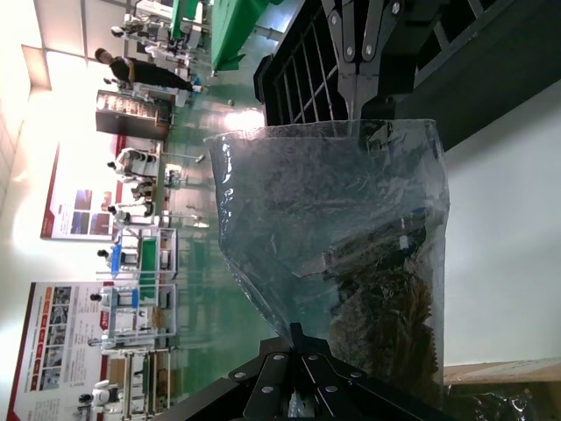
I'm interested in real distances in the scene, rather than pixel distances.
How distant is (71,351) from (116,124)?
4.297 m

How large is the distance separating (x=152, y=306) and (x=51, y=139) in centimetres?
388.7

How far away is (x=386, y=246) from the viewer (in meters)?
0.163

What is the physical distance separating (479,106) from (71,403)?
7208 mm

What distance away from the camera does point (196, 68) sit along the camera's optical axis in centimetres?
571.0

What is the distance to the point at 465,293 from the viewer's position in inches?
16.63

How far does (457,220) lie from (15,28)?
7.704m

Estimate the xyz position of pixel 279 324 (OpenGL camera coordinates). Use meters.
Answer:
(0.000, -0.051, -0.152)

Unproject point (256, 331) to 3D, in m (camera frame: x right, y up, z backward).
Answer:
(-0.185, -1.045, -2.918)

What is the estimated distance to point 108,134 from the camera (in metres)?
7.188

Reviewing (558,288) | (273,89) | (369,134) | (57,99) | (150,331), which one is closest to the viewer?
(369,134)

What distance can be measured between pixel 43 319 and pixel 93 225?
181.3 centimetres

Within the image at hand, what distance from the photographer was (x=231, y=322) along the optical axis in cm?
346.0

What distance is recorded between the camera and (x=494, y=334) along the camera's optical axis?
15.09 inches

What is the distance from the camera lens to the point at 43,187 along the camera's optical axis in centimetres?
645.8

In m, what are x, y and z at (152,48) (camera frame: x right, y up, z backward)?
(-2.028, 2.591, -5.528)

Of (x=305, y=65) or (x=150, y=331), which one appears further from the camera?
(x=150, y=331)

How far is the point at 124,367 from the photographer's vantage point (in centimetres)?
566.8

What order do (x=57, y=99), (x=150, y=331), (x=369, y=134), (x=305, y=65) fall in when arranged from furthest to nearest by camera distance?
(x=57, y=99), (x=150, y=331), (x=305, y=65), (x=369, y=134)

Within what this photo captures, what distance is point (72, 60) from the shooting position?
21.375ft

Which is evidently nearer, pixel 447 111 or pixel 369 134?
pixel 369 134

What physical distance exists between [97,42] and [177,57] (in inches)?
76.74

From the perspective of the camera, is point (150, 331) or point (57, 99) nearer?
point (150, 331)
